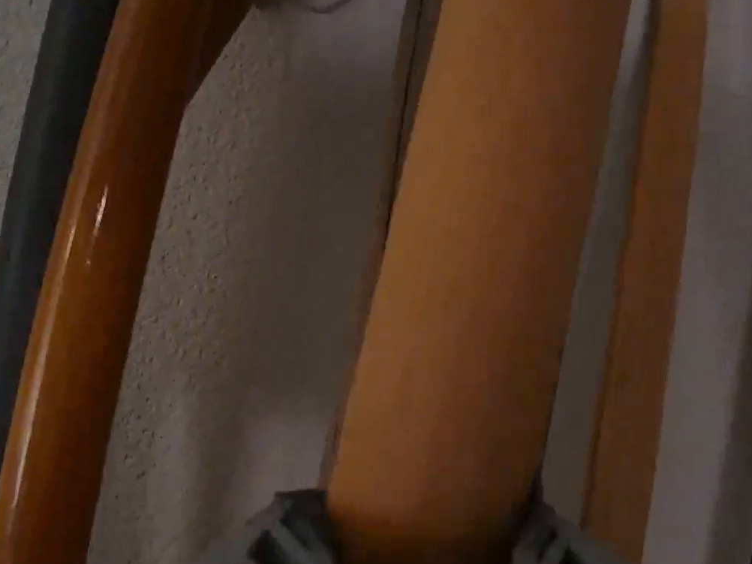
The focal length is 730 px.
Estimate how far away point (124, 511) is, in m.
0.309
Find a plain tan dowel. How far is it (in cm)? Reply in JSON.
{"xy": [507, 151], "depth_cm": 10.0}
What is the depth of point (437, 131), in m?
0.103
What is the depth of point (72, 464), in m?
0.155
